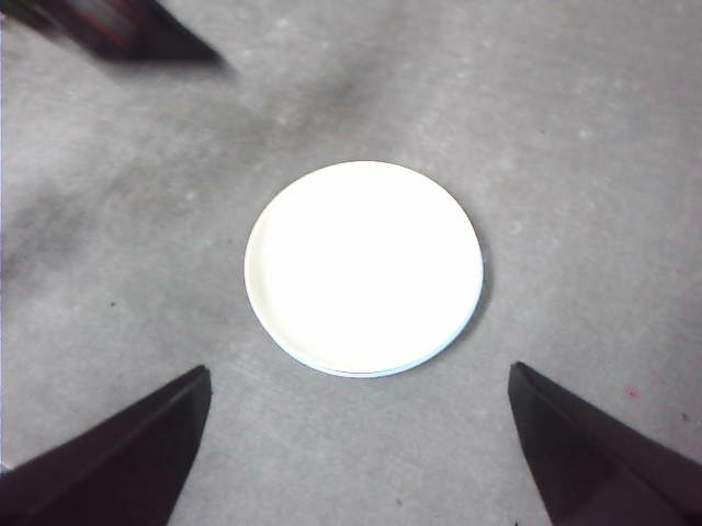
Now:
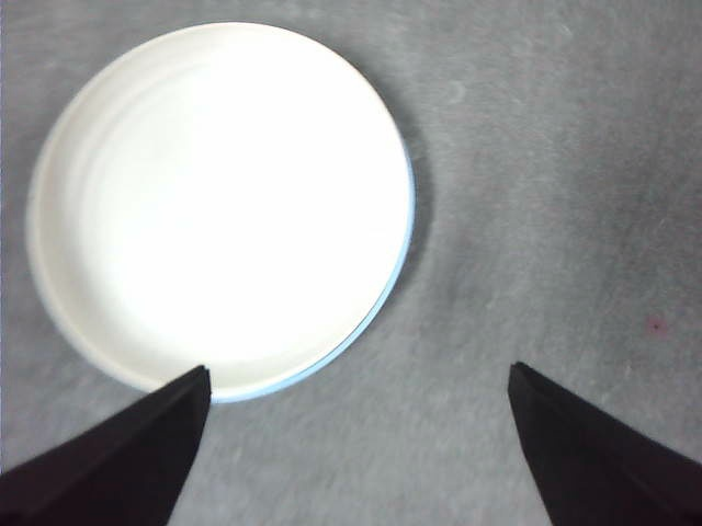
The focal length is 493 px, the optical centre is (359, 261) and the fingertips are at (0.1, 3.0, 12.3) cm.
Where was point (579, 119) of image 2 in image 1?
[594, 258]
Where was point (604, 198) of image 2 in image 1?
[605, 308]
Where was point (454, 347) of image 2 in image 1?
[494, 382]
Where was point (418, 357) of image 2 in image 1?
[469, 383]
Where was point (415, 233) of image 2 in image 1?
[477, 306]
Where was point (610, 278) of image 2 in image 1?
[604, 358]
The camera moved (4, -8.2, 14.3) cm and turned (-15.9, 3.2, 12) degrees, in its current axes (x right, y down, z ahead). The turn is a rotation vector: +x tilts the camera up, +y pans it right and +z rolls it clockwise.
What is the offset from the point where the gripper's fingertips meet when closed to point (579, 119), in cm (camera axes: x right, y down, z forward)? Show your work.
In image 1: (594, 258)
Lens distortion: small
Without the rotation = (594, 258) rotated by (15.9, -3.2, -12) degrees = (552, 72)
Shift in y = 72 - 119 = -47 px
Pixels from centre = 72 - 261 = -189 px
Depth = (focal length × move down - pixels from centre × move ahead) / shift = (493 × (-8.2) - (-189) × 14.3) / (-47) = (-4042.6 - (-2702.7)) / (-47) = -1339.9 / (-47) = 28.5 cm
Right of the camera ≈ 12.6 cm
Down from the camera ≈ -8.1 cm
Offset = (right, down, depth) - fingertips = (12.6, -8.1, 28.5) - (0.1, 3.0, 12.3) = (12.5, -11.1, 16.2) cm
Would closing now pinch that exact spot? no
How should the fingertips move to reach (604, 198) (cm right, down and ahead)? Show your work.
In image 1: (605, 308)
Lens distortion: small
Without the rotation = (605, 308) rotated by (15.9, -3.2, -12) degrees = (567, 122)
Shift in y = 122 - 198 = -76 px
Pixels from centre = 122 - 261 = -139 px
Depth = (focal length × move down - pixels from centre × move ahead) / shift = (493 × (-8.2) - (-139) × 14.3) / (-76) = (-4042.6 - (-1987.7)) / (-76) = -2054.9 / (-76) = 27.0 cm
Right of the camera = (x - centre x) × depth / focal length = (604 - 359) × 27.0 / 493 = 13.4 cm
Down from the camera = (y - centre y) × depth / focal length = (198 - 261) × 27.0 / 493 = -3.5 cm
Offset = (right, down, depth) - fingertips = (13.4, -3.5, 27.0) - (0.1, 3.0, 12.3) = (13.3, -6.5, 14.7) cm
Would closing now pinch that exact spot? no
